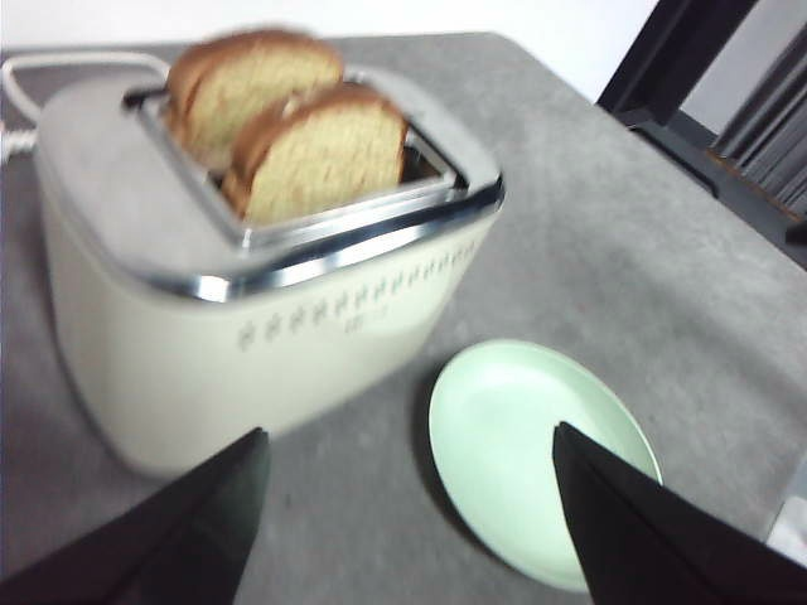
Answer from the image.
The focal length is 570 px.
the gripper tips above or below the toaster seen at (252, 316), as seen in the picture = Below.
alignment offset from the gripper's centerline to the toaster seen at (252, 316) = 7 cm left / 3 cm down.
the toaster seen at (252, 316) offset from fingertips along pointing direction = 14 cm.
